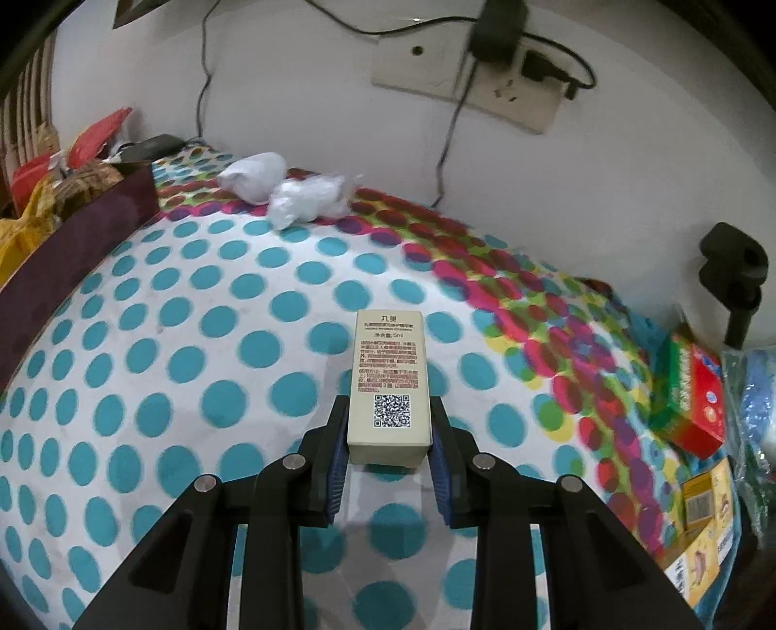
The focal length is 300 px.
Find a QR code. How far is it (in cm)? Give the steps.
Pixel: (392, 407)
Edges: (374, 411), (410, 411)
Span in the image = 410 − 374 = 36 px
True span ≈ 1.3 cm
Depth = focal length × true span ÷ span in the image = 300 × 1.3 ÷ 36 = 10.8 cm
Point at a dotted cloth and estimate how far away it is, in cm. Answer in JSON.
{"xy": [198, 353], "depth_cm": 13.7}
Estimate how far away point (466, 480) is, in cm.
7.6
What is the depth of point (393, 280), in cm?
20.1
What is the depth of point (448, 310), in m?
0.191
